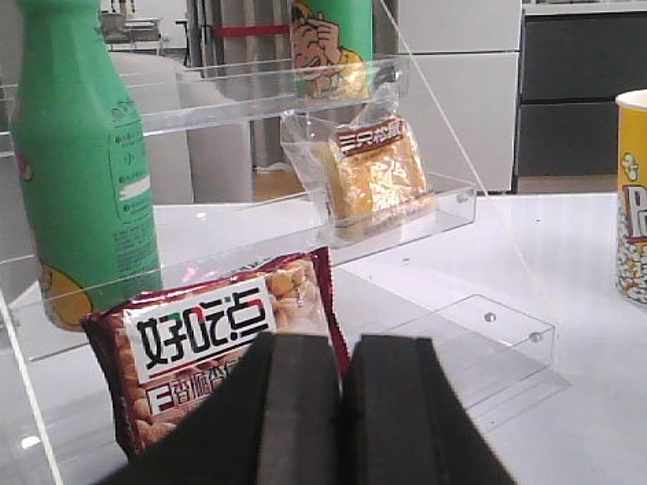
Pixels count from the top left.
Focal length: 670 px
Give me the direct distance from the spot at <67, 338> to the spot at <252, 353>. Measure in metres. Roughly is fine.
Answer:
approx. 0.29 m
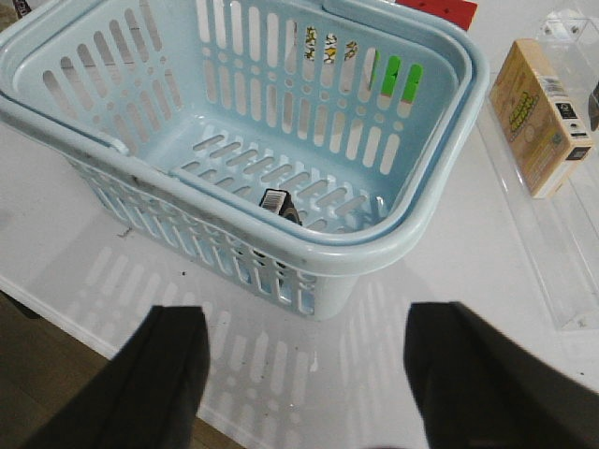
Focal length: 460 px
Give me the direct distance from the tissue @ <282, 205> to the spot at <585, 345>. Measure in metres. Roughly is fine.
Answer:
approx. 0.29 m
